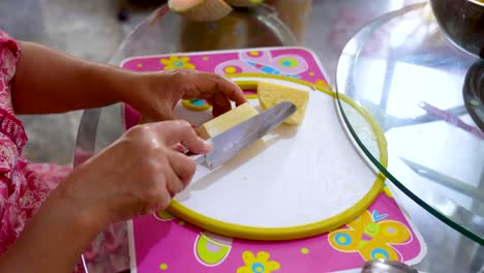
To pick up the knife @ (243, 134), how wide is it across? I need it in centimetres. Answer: 3.1 cm
